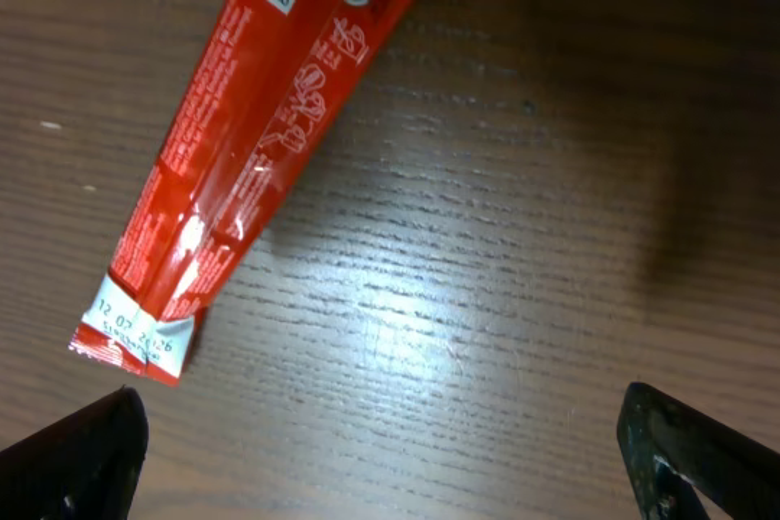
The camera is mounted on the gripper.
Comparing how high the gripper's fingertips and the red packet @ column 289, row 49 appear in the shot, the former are lower.
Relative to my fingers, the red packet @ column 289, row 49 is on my left.
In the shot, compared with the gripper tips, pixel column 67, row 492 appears lower.
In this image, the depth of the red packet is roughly 92 mm.
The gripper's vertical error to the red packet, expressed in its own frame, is 70 mm up.
